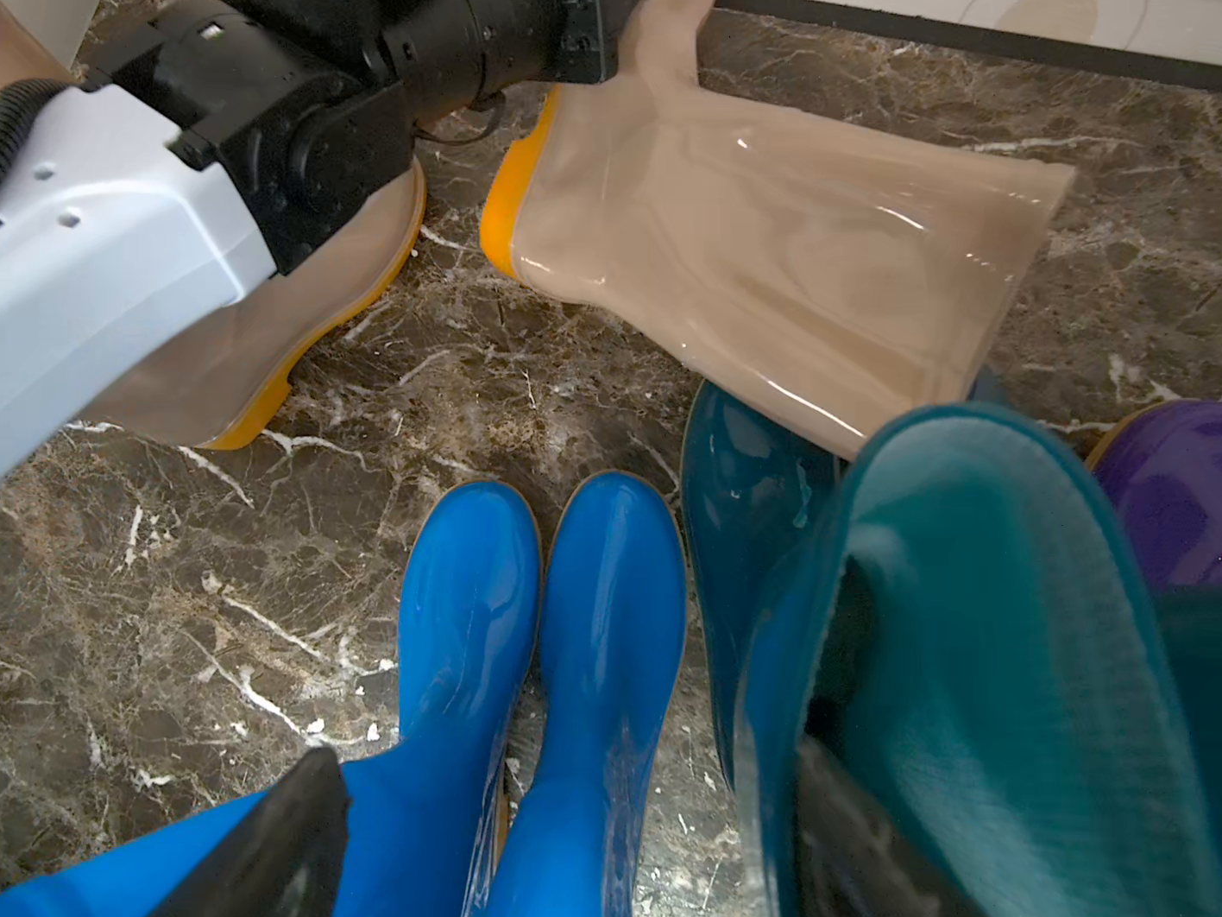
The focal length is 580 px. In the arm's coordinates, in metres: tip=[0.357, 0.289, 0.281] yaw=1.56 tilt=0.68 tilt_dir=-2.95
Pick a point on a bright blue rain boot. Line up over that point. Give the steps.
Bright blue rain boot: at (613, 615)
Spot straight below the gripper: (630, 634)
Gap right in the image ≈ -0.009 m
Gap up in the image ≈ 0.009 m
Image right, in the arm's axes = (cos(yaw), sin(yaw)) = (cos(1.56), sin(1.56)) = (0.011, 1.000)
Image up, in the arm's axes = (-sin(yaw), cos(yaw)) = (-1.000, 0.011)
Move = gap right · image right + gap up · image up = -0.009 · (0.011, 1.000) + 0.009 · (-1.000, 0.011) = (-0.009, -0.009) m
Target = tip + move = (0.357, 0.289) + (-0.009, -0.009) = (0.348, 0.280) m
Distance to move = √((-0.009)² + (-0.009)²) = 0.013 m
Lined up to begin with (within 0.02 m)? 0.013 < 0.02, so yes
